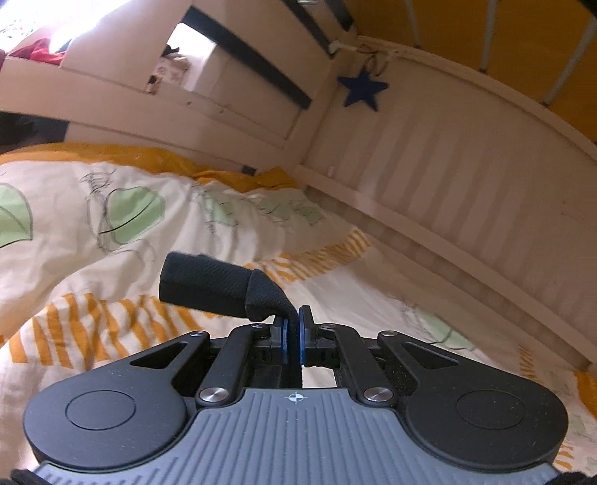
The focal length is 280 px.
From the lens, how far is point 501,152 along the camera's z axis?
2.877ft

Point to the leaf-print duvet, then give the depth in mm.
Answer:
(93, 261), 303 mm

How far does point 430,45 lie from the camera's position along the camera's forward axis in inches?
33.10

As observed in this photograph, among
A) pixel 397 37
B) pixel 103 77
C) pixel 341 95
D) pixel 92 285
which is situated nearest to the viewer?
pixel 92 285

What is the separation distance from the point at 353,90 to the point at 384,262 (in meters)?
0.794

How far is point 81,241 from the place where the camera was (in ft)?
0.976

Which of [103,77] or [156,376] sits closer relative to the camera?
[156,376]

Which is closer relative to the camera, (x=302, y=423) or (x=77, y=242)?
(x=302, y=423)

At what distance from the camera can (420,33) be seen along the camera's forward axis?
0.787 m

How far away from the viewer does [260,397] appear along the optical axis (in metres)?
0.060

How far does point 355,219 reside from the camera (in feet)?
3.867

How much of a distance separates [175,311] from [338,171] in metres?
1.030

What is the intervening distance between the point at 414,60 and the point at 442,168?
548 mm

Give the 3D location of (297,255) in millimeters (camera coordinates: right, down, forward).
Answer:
(5, 18, 750)

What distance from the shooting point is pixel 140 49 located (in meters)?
0.444

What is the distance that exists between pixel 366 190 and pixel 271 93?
0.570 meters

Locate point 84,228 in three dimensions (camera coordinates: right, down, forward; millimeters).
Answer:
(-301, -28, 310)

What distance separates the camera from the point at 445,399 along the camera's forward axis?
0.174 feet
